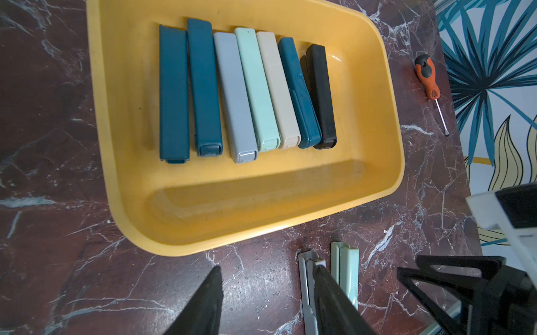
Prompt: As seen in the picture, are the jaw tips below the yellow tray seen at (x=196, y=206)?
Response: Yes

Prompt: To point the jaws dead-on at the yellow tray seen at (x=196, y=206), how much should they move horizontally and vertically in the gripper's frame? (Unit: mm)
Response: Left: 82 mm, then down: 49 mm

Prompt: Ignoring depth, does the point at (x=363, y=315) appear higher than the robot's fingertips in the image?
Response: No

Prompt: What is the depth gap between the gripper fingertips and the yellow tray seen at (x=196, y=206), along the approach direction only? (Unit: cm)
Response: Roughly 11.3 cm

